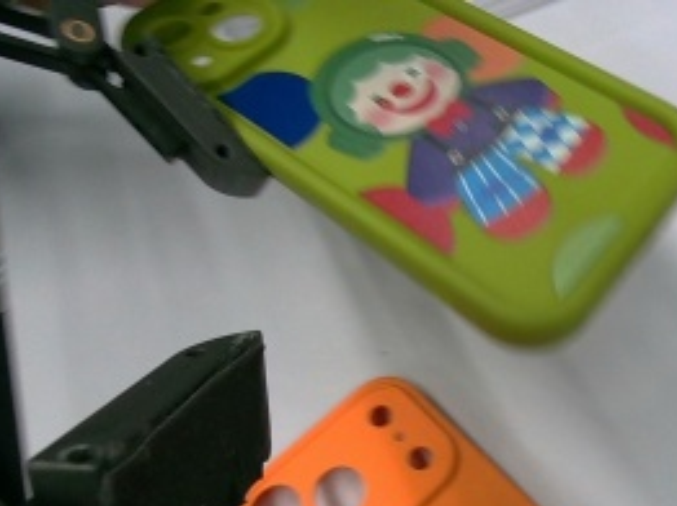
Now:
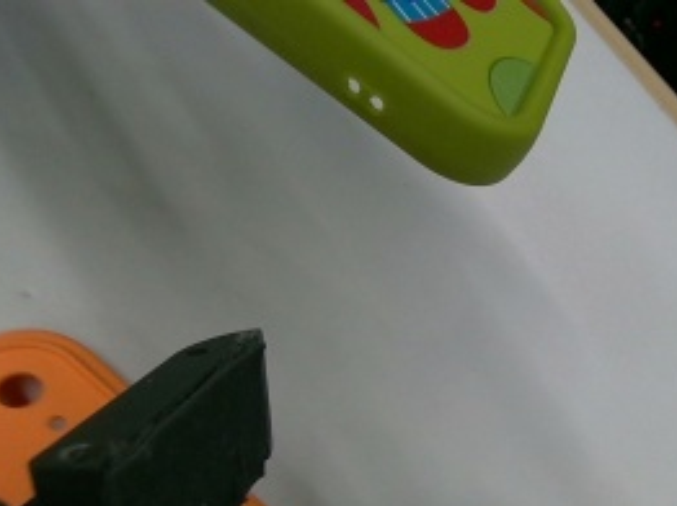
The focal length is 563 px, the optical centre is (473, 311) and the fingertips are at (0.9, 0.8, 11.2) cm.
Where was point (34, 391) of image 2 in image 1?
[389, 416]
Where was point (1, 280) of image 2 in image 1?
[372, 344]
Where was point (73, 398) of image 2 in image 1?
[409, 420]
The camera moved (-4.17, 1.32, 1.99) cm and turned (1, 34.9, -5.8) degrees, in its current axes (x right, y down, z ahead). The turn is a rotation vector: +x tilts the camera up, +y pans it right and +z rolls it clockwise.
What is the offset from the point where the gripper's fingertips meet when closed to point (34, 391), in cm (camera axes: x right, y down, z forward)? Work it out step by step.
Same point in image 1: (389, 416)
Lens distortion: small
With the camera's turn undone = (389, 416) rotated by (-1, -34.9, 5.8) degrees = (-78, 433)
Parallax in x = -78 - 34 = -112 px
Pixels from centre = -78 - 473 = -551 px
Depth = (focal length * move right - pixels from centre * move ahead) / parallax = (563 * (-4.17) - (-551) * 1.99) / (-112) = (-2347.71 - (-1096.49)) / (-112) = -1251.22 / (-112) = 11.2 cm
Right of the camera = (x - centre x) * depth / focal length = (34 - 473) * 11.2 / 563 = -8.7 cm
Down from the camera = (y - centre y) * depth / focal length = (391 - 311) * 11.2 / 563 = 1.6 cm
Offset = (right, down, depth) - fingertips = (-8.7, 1.6, 11.2) - (0.9, 0.8, 11.2) = (-9.6, 0.8, 0.0) cm
Between the fingers? no
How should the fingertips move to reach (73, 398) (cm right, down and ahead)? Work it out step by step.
Same point in image 1: (409, 420)
Lens distortion: small
With the camera's turn undone = (409, 420) rotated by (-1, -34.9, 5.8) degrees = (-41, 438)
Parallax in x = -41 - 73 = -114 px
Pixels from centre = -41 - 473 = -514 px
Depth = (focal length * move right - pixels from centre * move ahead) / parallax = (563 * (-4.17) - (-514) * 1.99) / (-114) = (-2347.71 - (-1022.86)) / (-114) = -1324.85 / (-114) = 11.6 cm
Right of the camera = (x - centre x) * depth / focal length = (73 - 473) * 11.6 / 563 = -8.2 cm
Down from the camera = (y - centre y) * depth / focal length = (398 - 311) * 11.6 / 563 = 1.8 cm
Offset = (right, down, depth) - fingertips = (-8.2, 1.8, 11.6) - (0.9, 0.8, 11.2) = (-9.1, 1.0, 0.4) cm
Between the fingers? no
